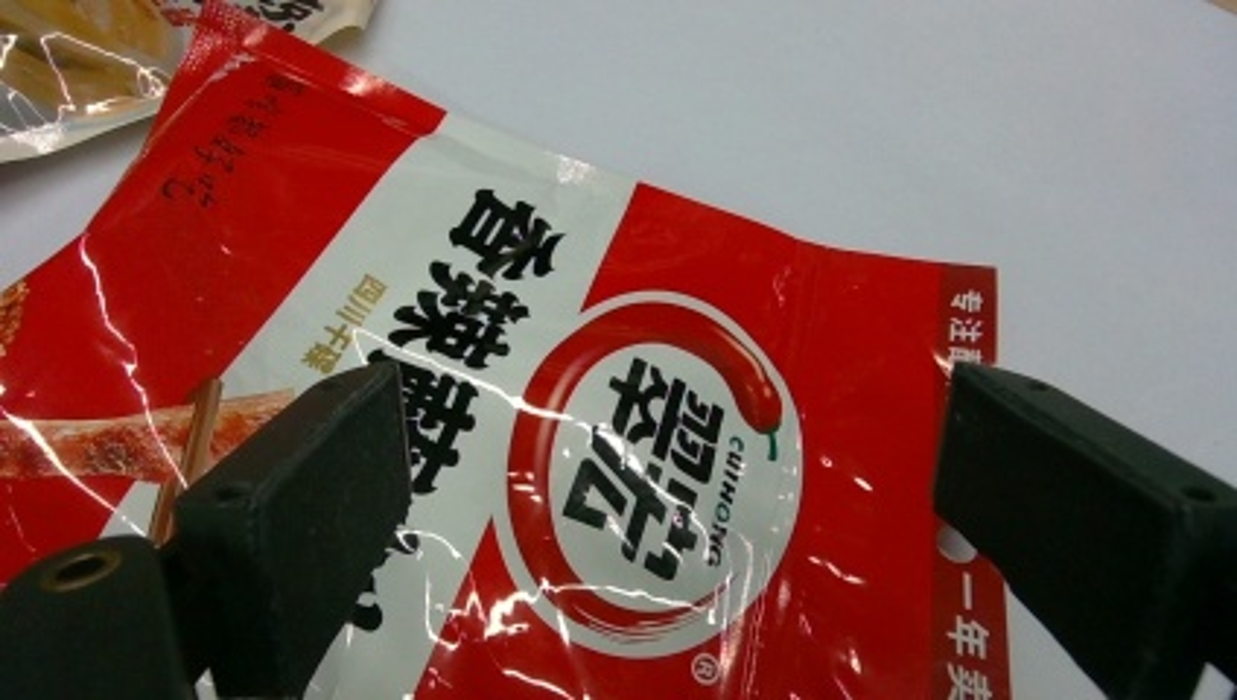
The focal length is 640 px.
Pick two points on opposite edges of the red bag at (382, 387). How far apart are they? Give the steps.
Physical size ~ 19.0 cm
Opposite edges: (39, 271), (1003, 598)
Size in pixels = sqrt((1003 - 39)**2 + (598 - 271)**2) = 1018 px
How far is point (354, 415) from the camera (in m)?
0.078
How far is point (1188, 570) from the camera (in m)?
0.059
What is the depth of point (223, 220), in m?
0.131
